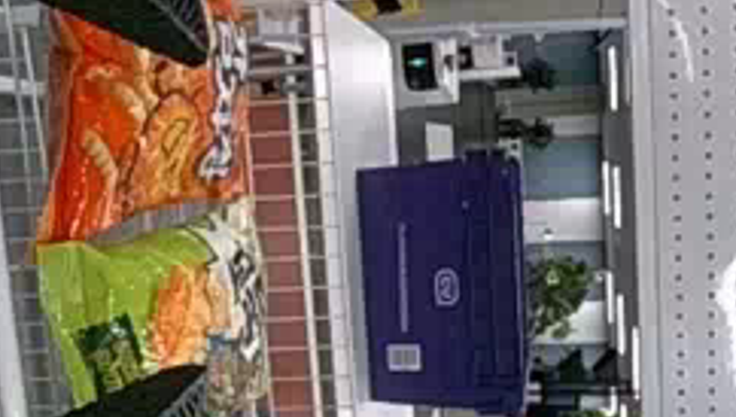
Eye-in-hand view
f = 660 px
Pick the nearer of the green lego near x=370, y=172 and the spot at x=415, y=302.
I can't see the green lego here.
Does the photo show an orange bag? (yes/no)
Yes.
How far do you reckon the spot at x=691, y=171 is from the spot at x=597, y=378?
Somewhere around 6.84 m.
